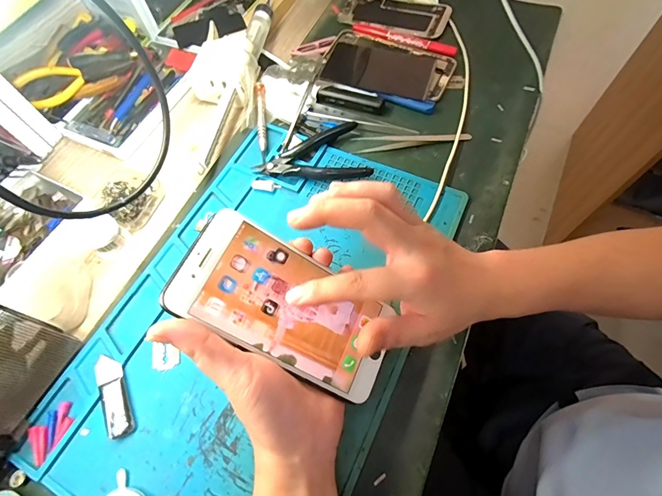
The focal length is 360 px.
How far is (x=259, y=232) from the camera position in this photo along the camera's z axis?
24.6cm

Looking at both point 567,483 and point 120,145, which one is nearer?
point 567,483

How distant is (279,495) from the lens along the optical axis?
0.699 ft

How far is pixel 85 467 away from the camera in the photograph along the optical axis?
0.270 metres

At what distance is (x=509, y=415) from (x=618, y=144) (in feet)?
2.450

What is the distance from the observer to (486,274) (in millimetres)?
264

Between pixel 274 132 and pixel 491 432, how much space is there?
458 millimetres

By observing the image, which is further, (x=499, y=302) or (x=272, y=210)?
(x=272, y=210)

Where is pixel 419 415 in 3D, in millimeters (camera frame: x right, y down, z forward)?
(68, 129, 275)

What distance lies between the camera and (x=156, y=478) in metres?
0.264

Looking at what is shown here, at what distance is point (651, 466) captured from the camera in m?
0.279

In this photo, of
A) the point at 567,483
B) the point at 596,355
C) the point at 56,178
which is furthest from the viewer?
the point at 596,355

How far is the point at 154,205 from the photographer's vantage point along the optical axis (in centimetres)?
38.0

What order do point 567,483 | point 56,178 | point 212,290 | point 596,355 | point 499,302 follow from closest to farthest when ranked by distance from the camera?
point 212,290 < point 499,302 < point 567,483 < point 56,178 < point 596,355

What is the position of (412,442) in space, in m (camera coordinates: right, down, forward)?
(0.061, 0.145, 0.268)

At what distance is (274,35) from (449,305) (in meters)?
0.448

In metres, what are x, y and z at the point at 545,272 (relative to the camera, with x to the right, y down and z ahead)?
(0.167, 0.019, 0.279)

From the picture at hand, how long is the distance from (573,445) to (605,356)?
0.232m

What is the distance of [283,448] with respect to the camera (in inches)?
8.42

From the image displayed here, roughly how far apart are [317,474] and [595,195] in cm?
93.6

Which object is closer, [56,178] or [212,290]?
[212,290]

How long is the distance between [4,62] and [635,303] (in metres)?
0.736

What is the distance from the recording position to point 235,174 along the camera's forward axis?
38.5 centimetres
